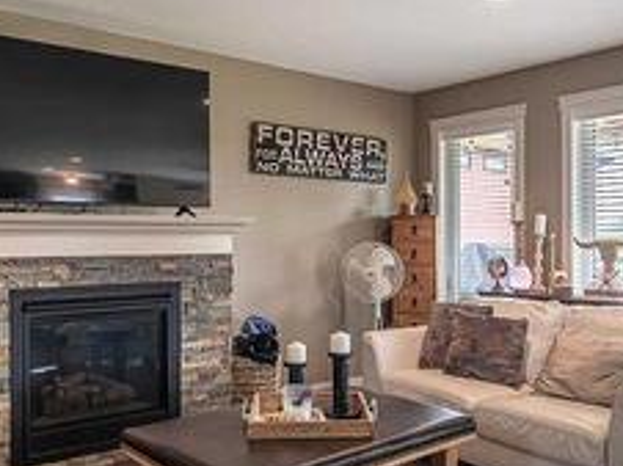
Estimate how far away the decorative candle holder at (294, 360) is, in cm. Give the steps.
Opposite edges: (294, 341), (294, 385)
True span ≈ 15.1 cm
Span in the image = 385 − 341 = 44 px
Focal length ≈ 640 px
Distance = focal length × true span ÷ span in the image = 640 × 15.1 ÷ 44 = 219.6 cm
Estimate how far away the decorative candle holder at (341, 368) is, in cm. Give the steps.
Opposite edges: (340, 330), (340, 418)
True span ≈ 30.2 cm
Span in the image = 418 − 330 = 88 px
Distance = focal length × true span ÷ span in the image = 640 × 30.2 ÷ 88 = 219.6 cm
